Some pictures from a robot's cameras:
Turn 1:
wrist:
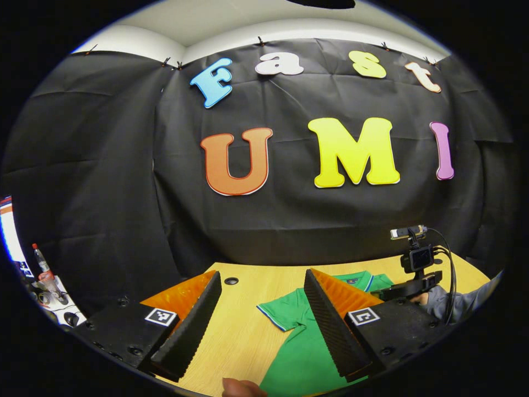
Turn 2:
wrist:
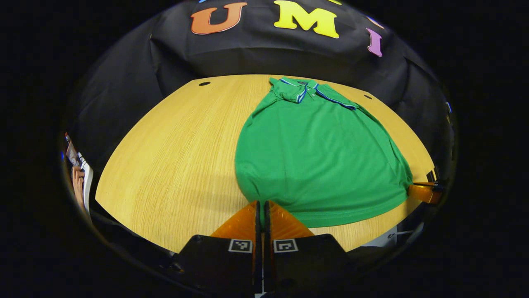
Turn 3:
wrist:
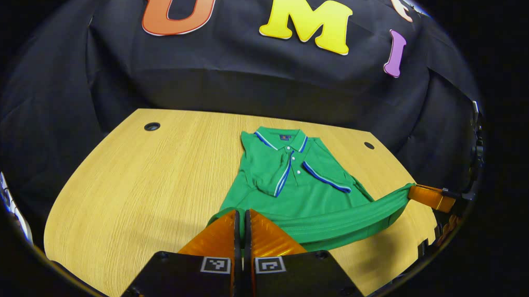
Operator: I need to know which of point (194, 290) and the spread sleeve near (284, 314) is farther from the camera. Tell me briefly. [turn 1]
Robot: The spread sleeve near (284, 314) is further.
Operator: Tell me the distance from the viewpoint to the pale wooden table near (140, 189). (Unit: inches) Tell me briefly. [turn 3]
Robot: Roughly 9.3 inches.
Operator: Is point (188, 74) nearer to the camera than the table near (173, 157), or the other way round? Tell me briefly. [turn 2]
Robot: The table near (173, 157) is nearer the lens.
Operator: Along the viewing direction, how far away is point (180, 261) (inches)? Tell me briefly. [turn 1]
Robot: Maybe 29.5 inches.
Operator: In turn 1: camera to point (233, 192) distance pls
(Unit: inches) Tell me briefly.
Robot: It's 28.6 inches away.
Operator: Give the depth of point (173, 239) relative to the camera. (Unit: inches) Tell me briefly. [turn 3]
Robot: Point (173, 239) sits about 7.3 inches away.
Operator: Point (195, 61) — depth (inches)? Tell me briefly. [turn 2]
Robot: 19.3 inches or so.
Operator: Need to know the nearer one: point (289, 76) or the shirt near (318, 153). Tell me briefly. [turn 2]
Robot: Looks like the shirt near (318, 153).
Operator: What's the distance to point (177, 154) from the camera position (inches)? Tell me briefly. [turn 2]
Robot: About 7.3 inches.
